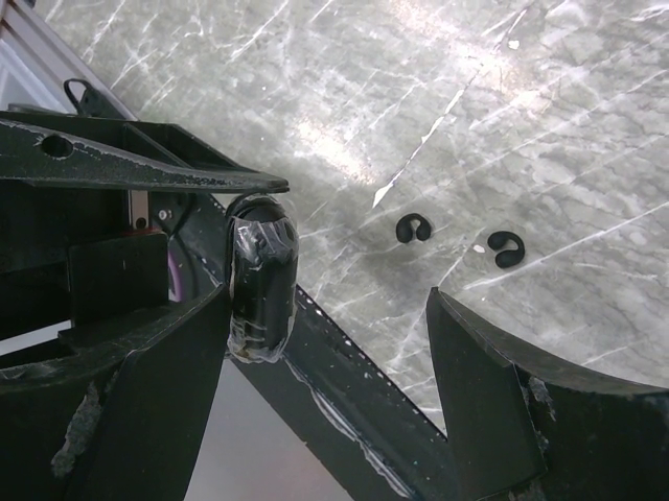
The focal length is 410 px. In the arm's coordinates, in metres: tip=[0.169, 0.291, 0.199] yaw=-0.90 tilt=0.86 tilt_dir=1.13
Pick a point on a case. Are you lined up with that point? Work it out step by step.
Case: pixel (260, 277)
Going straight down, the gripper lands at: (450, 245)
Error right in the image ≈ -0.018 m
Error up in the image ≈ 0.009 m (measured parallel to the ground, though from here the point appears below the landing spot)
Image right, in the arm's axes = (cos(yaw), sin(yaw)) = (cos(-0.90), sin(-0.90)) = (0.622, -0.783)
Image up, in the arm's axes = (-sin(yaw), cos(yaw)) = (0.783, 0.622)
Move = error right × image right + error up × image up = -0.018 × (0.622, -0.783) + 0.009 × (0.783, 0.622) = (-0.004, 0.020) m
New position = tip + move = (0.169, 0.291) + (-0.004, 0.020) = (0.165, 0.311) m
Distance to move = √((-0.004)² + 0.020²) = 0.02040 m
Lined up (within 0.02 m)? 0.02040 ≥ 0.02, so no
